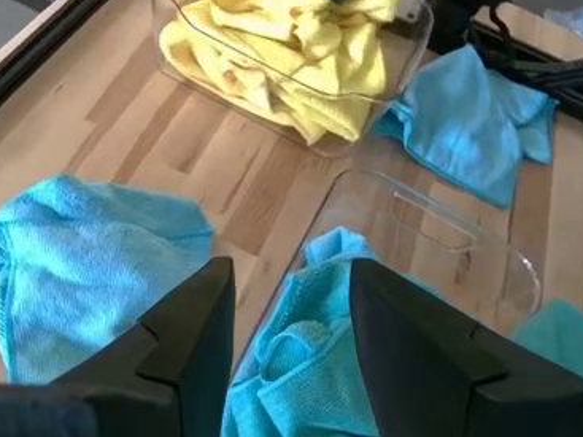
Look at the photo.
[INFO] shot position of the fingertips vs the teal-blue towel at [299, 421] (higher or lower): higher
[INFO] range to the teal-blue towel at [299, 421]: 310mm
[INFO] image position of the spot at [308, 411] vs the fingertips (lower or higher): lower
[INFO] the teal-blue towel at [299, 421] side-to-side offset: right 18mm
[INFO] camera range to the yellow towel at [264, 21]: 483mm
